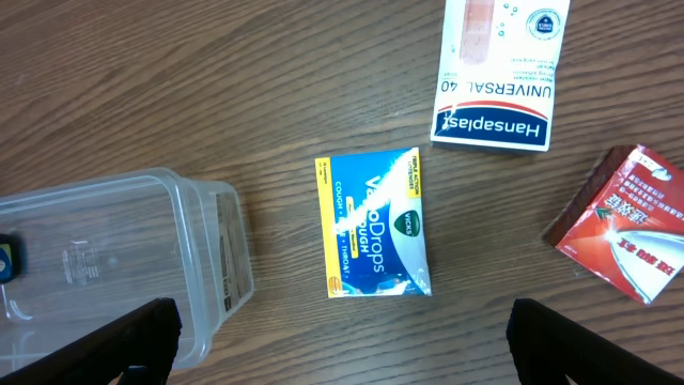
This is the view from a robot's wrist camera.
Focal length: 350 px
Q: Tell me if pixel <498, 242> is nearer to the camera than 30 inches. Reply YES or NO.
A: YES
Q: What distance is pixel <510, 227> from the camera at? [inches]
A: I'd estimate 10.8 inches.
Q: How far off is pixel <497, 274> from whoever took this picture? [inches]
A: About 10.9 inches from the camera.
Q: How far back from the lens is pixel <529, 335>? [inches]
A: It's 3.3 inches away.
Q: What is the depth value of pixel <346, 94>? [inches]
A: Its depth is about 11.7 inches.
Q: Estimate the camera's range to pixel <277, 122>. [inches]
A: The depth is 12.2 inches.
Q: How far off is pixel <103, 18> from whoever took this picture? [inches]
A: About 13.5 inches from the camera.
Q: What's the as-the-crow-flies distance from pixel <103, 18> to pixel <498, 242>? [inches]
A: About 16.8 inches, straight-line.
